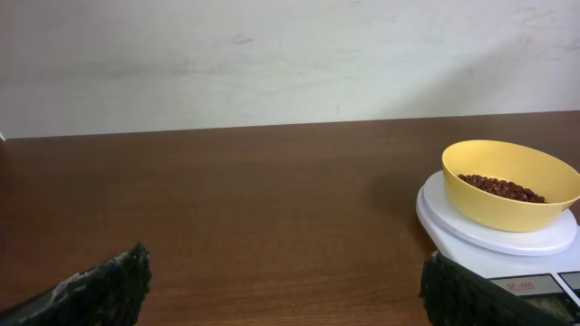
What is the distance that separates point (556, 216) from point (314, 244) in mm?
230

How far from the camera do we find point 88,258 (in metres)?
0.323

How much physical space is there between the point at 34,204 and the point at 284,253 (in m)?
0.368

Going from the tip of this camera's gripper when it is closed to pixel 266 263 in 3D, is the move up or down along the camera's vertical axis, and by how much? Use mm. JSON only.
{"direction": "down", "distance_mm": 72}

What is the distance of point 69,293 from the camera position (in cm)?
6.4

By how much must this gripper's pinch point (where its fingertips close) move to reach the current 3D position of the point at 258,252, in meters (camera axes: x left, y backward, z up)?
(0.034, -0.229, -0.064)

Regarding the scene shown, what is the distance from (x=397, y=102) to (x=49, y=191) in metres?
0.639

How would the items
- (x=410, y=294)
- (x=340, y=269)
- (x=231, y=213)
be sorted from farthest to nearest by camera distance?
(x=231, y=213)
(x=340, y=269)
(x=410, y=294)

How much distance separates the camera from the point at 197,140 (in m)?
0.571

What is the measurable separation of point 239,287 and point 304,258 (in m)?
0.073

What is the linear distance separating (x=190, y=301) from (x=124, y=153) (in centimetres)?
36.6

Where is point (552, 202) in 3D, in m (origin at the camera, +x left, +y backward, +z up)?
(-0.267, -0.296, -0.040)

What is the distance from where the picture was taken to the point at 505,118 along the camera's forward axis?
2.048ft

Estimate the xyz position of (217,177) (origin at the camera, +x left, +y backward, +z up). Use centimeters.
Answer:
(11.5, -45.9, -2.1)

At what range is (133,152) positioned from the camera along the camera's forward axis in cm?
53.8

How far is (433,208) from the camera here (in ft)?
1.063

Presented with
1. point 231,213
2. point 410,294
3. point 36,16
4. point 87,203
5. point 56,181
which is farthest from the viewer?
point 36,16

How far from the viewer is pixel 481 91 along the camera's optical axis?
616 millimetres

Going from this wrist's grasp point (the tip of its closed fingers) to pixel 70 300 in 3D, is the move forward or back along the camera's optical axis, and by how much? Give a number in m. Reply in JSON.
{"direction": "back", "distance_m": 0.033}

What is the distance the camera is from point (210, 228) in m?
0.358

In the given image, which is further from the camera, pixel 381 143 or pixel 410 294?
pixel 381 143

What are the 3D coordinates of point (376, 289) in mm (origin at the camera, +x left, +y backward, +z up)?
(-82, -279, -120)

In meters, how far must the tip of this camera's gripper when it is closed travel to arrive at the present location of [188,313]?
0.217

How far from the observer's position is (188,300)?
0.903 ft

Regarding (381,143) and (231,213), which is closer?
(231,213)

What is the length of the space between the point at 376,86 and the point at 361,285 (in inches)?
17.02

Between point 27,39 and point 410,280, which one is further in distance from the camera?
point 27,39
